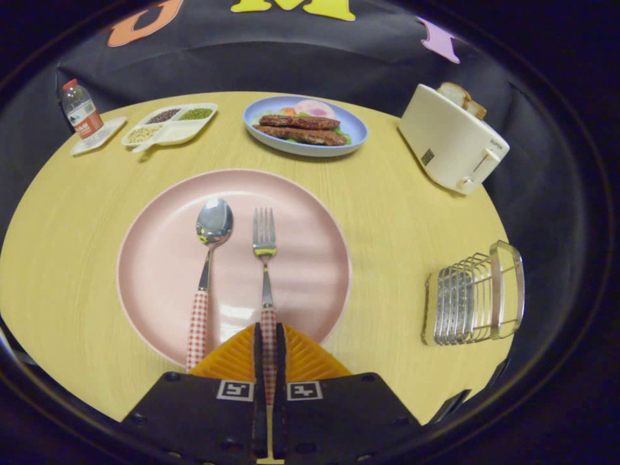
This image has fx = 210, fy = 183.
Question: Is the point at <221, 127> nearer to the point the photo was taken from than the fork seen at <265, 258>? Return a boolean.
Answer: false

Question: For this image, determine the depth of the point at <232, 137>. Report lengths in m.
Answer: 0.269 m

Question: Does the divided tray seen at <169, 123> appear closer to the camera than the pink plate seen at <163, 271> in this picture? Return a boolean.
Answer: false

Question: How far does the camera sit from the spoon seen at <208, 258> (m)?
Answer: 0.158 m

